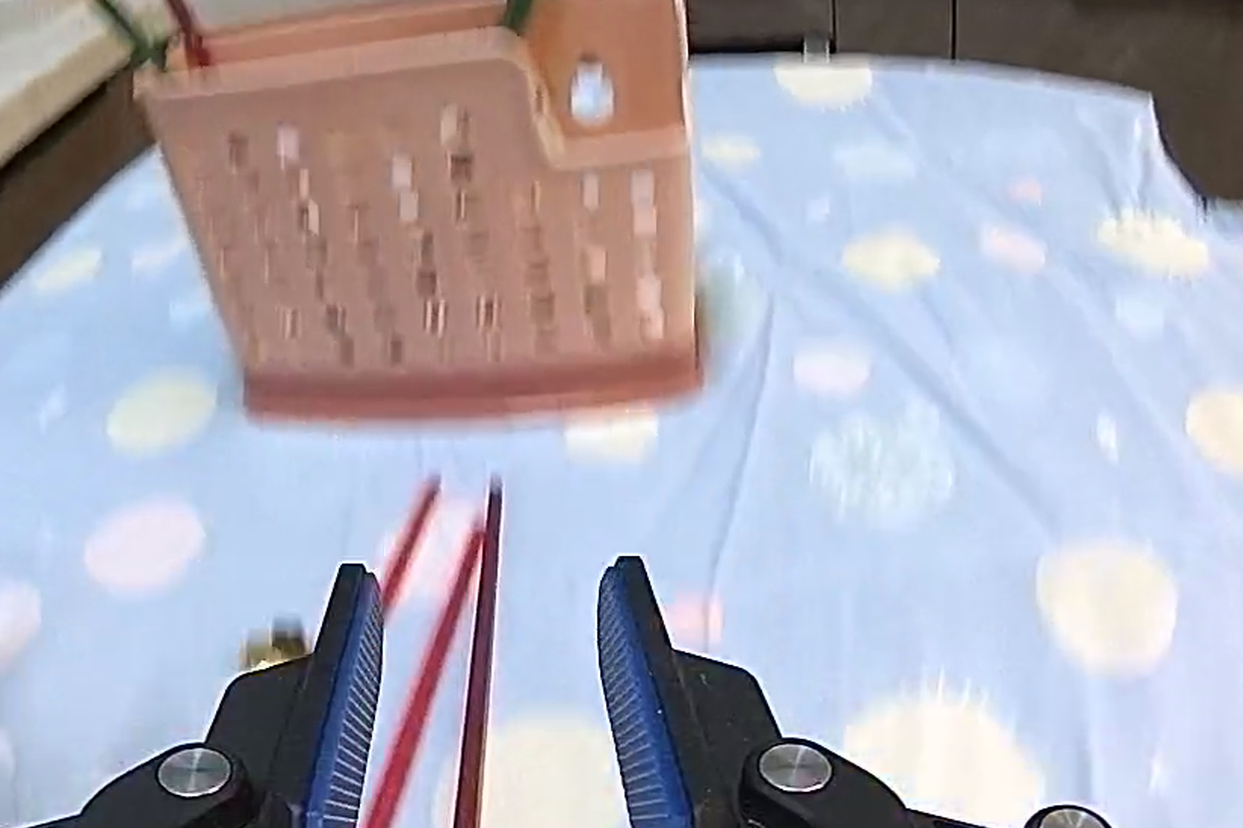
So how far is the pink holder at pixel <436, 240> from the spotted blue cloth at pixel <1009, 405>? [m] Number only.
0.217
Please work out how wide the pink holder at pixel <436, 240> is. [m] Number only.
0.176
